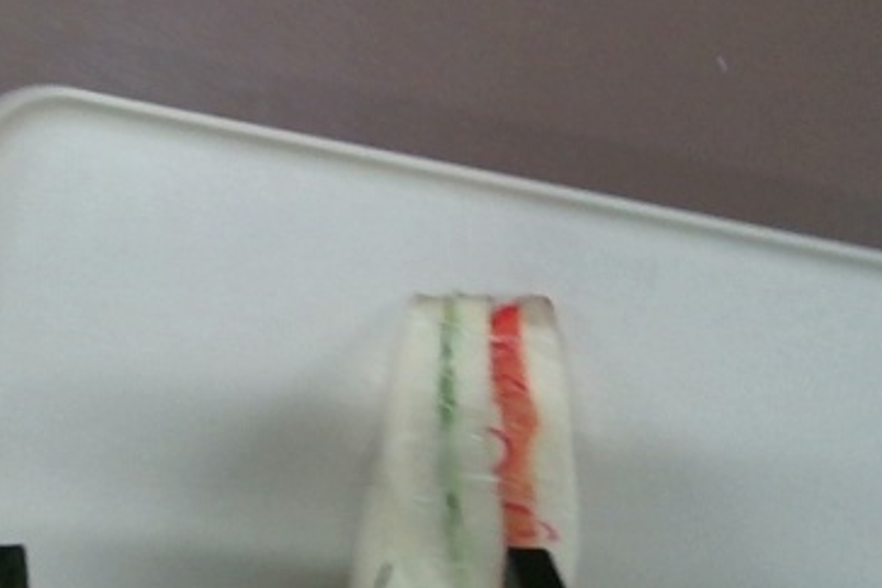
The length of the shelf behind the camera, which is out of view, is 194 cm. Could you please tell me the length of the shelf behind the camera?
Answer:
194 cm.
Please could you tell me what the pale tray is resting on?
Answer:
A brownish surface.
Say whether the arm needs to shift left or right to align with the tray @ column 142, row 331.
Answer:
left
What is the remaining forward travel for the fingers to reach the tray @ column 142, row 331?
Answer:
about 6.0 inches
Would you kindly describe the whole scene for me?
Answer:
A pale tray with a raised rim and a rounded corner rests on a brownish surface. A white-bread sandwich with a green layer and a reddish-orange layer lies on it, and dark gripper tips show at the bottom edge of the slightly blurry photo.
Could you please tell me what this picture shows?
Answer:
It shows a wrapped sandwich with green and red fillings on a white tray, with the dark tips of a gripper at the bottom edge.
